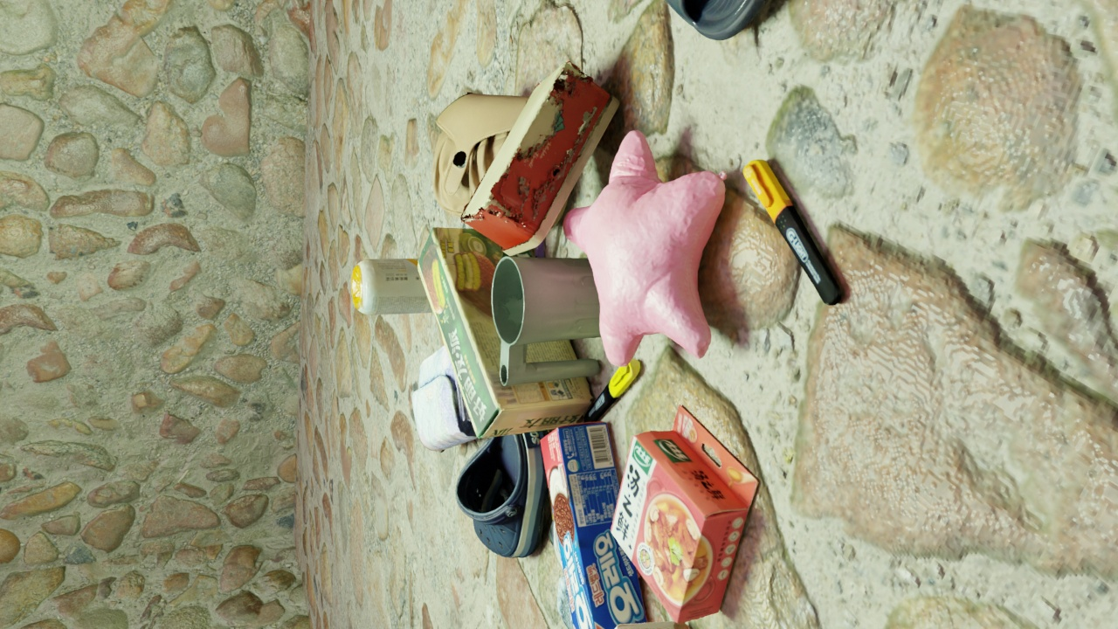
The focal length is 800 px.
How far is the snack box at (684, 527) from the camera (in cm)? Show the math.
Edges: (683, 406), (677, 623)
Real size ≈ 17.4 cm
Size in the image = √((683 - 677)² + (623 - 406)²) = 217 px
Distance from the camera = focal length · real size / size in the image = 800 · 17.4 / 217 = 64.1 cm
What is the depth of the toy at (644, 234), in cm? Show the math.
Edges: (639, 131), (617, 366)
Real size ≈ 18.8 cm
Size in the image = √((639 - 617)² + (366 - 131)²) = 236 px
Distance from the camera = focal length · real size / size in the image = 800 · 18.8 / 236 = 63.7 cm
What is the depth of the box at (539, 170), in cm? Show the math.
Edges: (591, 77), (494, 243)
Real size ≈ 17.8 cm
Size in the image = √((591 - 494)² + (243 - 77)²) = 192 px
Distance from the camera = focal length · real size / size in the image = 800 · 17.8 / 192 = 74.2 cm
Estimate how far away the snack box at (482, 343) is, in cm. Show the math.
Edges: (469, 228), (538, 431)
Real size ≈ 23.0 cm
Size in the image = √((538 - 469)² + (431 - 228)²) = 214 px
Distance from the camera = focal length · real size / size in the image = 800 · 23.0 / 214 = 86.0 cm
